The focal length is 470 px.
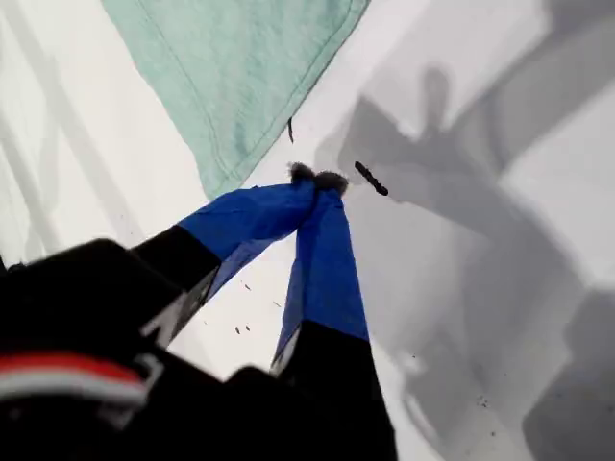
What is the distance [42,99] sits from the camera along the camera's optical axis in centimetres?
31.8

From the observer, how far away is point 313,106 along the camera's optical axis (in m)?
0.158

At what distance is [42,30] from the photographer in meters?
0.290

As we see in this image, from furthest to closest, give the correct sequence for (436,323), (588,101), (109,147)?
(109,147) → (436,323) → (588,101)

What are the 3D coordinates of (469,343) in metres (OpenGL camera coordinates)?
(0.050, -0.034, -0.145)

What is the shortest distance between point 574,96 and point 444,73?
0.105 feet

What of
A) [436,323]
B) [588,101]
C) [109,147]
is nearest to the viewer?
[588,101]

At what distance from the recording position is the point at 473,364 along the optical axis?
0.146 m

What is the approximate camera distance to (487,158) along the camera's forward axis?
4.88 inches

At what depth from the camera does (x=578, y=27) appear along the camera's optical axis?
0.102 m

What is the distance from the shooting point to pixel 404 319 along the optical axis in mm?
159

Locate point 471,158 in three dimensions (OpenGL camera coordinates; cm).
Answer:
(4.5, 1.9, -12.7)

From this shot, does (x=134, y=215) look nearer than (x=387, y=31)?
No

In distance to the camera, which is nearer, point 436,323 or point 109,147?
point 436,323

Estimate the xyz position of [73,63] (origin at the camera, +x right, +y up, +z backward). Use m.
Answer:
(-0.132, 0.096, -0.272)

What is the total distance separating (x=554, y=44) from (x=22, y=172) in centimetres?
39.8

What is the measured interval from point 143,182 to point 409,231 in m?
0.162

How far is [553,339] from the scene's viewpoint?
0.127 meters

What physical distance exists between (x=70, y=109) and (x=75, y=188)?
0.181 ft

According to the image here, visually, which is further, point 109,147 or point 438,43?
point 109,147

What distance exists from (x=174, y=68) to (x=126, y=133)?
0.066 meters

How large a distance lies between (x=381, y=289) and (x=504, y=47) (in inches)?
3.27

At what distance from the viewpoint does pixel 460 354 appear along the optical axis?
0.148 meters
